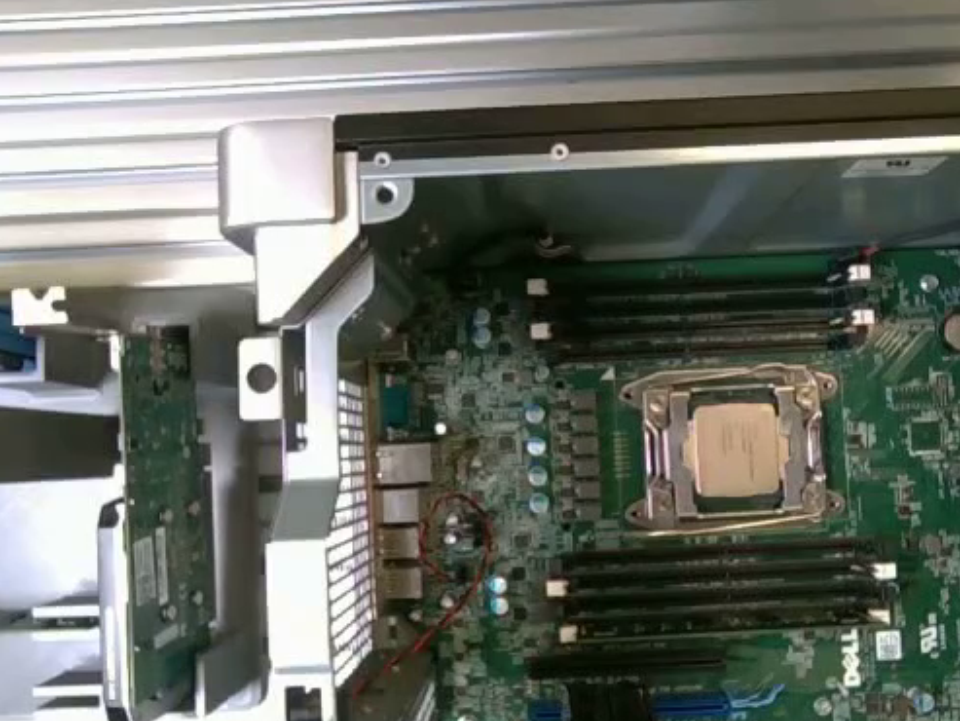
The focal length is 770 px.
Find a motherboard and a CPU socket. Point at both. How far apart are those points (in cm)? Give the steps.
Motherboard: pixel (698, 482), depth ≈ 35.3 cm
CPU socket: pixel (731, 433), depth ≈ 35.3 cm
Difference across the image ≈ 2.7 cm
Depth difference = 35.3 − 35.3 = 0.0 cm
Total distance = √(difference across the image² + depth difference²) = √(2.7² + 0.0²) = 2.7 cm
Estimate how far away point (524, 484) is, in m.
0.360
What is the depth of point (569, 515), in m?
0.359
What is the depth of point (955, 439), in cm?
35.9
